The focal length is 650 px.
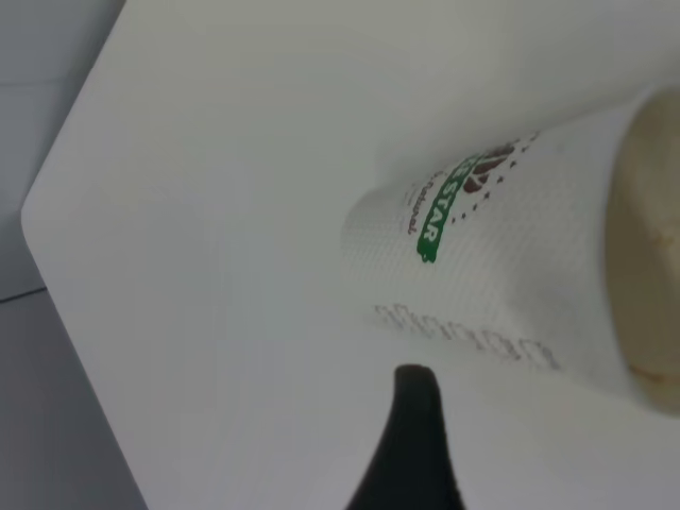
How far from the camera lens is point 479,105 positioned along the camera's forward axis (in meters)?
0.263

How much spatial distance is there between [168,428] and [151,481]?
76 millimetres

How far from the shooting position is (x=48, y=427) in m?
0.651

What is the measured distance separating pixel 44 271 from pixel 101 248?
0.374ft

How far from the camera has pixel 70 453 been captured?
66.2 cm

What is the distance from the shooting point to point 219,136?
0.374 meters

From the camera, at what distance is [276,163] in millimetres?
349

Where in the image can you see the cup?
(500, 256)

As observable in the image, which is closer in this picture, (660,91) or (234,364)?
(660,91)

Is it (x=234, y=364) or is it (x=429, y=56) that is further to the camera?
(x=234, y=364)

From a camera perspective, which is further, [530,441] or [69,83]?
[69,83]

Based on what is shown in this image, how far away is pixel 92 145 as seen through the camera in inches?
18.34

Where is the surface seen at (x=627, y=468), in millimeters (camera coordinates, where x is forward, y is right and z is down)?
(263, 112, 82)

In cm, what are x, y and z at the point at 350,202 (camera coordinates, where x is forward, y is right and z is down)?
(32.2, 0.1, -3.0)

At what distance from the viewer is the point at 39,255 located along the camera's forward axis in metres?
0.576

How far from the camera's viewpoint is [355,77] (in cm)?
30.0

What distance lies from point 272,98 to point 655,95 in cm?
18.9

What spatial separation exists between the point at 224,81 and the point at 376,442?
0.215 metres
